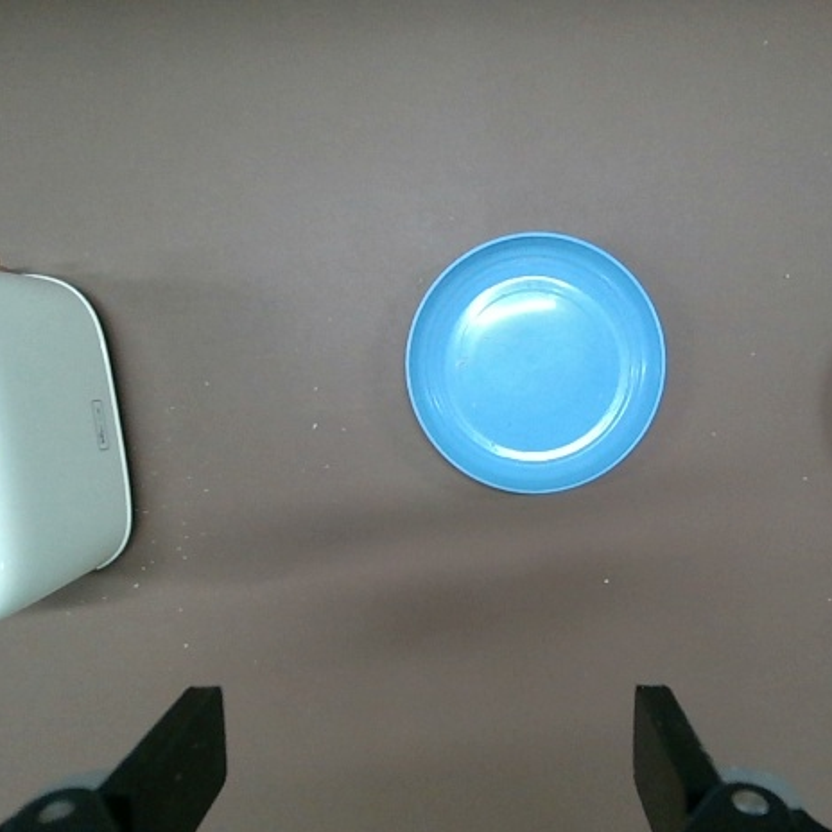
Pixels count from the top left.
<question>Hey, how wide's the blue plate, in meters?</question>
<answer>0.198</answer>
